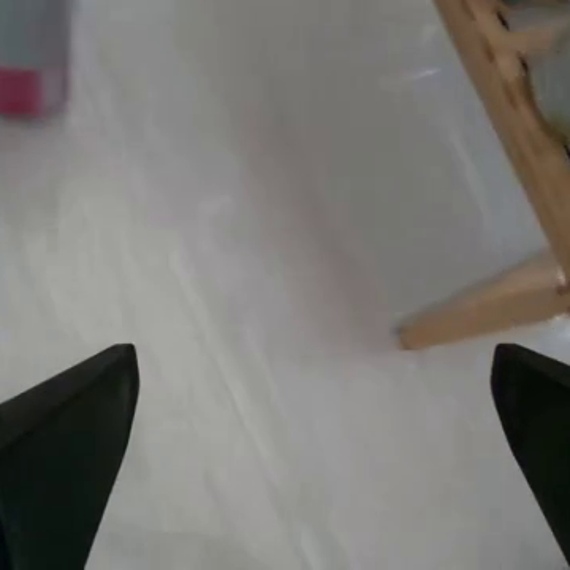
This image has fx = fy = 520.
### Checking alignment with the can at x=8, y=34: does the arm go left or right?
left

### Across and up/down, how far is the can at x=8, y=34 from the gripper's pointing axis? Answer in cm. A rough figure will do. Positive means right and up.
-14, 8

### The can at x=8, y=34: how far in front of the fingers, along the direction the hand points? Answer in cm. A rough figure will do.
19

